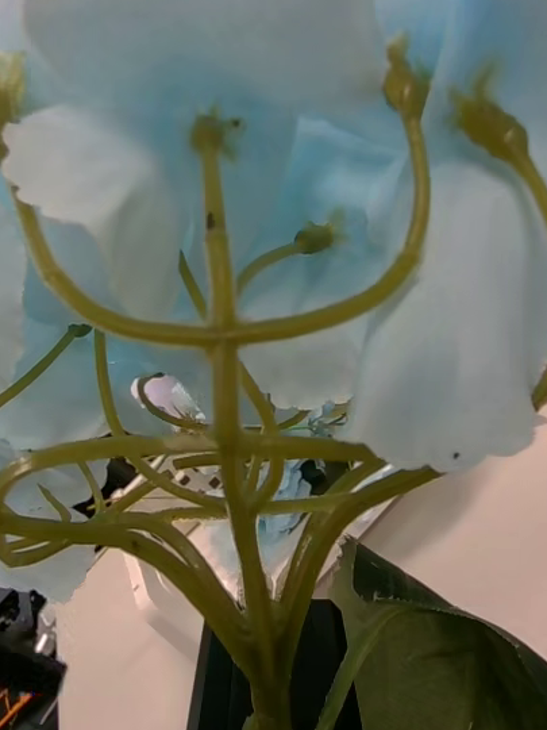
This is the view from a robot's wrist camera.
the surface at (12, 619) distance from viewpoint: 218.7 centimeters.
the surface at (432, 508) or the surface at (103, 573) nearer camera: The surface at (432, 508).
measured depth of the surface at (538, 586): 41.3 centimeters.
lens-to-surface at (546, 572) distance: 41.6 centimeters.
